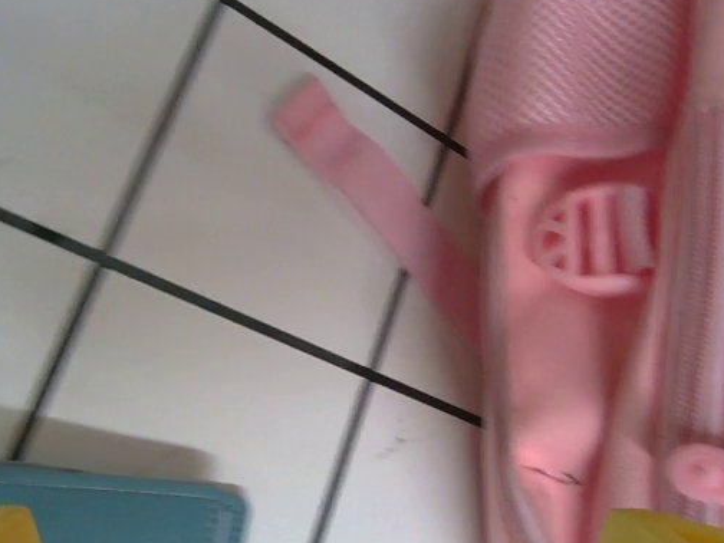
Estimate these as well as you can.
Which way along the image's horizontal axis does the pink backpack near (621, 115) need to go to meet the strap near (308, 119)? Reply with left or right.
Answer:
Left
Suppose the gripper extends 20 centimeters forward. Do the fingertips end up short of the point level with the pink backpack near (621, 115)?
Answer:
No
